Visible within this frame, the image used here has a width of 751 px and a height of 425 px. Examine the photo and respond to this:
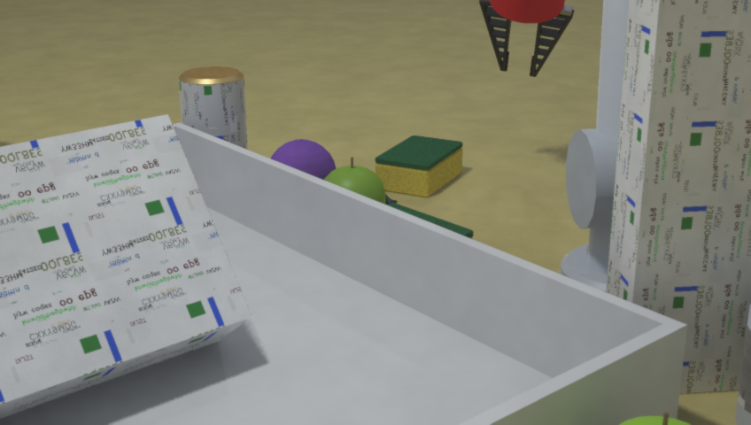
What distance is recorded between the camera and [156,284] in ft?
2.230

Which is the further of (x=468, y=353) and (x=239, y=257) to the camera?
(x=239, y=257)

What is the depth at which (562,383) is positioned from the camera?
55.3cm

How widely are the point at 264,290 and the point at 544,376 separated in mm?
250

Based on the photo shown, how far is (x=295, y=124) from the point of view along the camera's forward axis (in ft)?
4.323

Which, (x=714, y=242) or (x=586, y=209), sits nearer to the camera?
(x=714, y=242)

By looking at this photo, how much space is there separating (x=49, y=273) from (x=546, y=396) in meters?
0.318

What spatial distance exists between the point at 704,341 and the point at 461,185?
44.8 centimetres

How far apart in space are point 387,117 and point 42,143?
0.715 metres

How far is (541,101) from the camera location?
1420 mm

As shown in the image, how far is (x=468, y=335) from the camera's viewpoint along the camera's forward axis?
760mm

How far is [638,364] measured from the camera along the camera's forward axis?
23.35 inches

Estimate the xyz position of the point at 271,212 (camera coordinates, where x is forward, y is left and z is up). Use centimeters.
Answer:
(93.2, 9.4, 0.0)

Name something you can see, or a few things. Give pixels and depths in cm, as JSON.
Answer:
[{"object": "sponge", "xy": [420, 165], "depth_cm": 104.3}]

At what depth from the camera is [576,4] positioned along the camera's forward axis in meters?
2.185

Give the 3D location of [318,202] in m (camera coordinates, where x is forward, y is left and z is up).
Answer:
(0.871, 0.048, 0.009)

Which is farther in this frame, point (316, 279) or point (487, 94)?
point (487, 94)

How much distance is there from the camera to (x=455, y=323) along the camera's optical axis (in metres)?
0.768
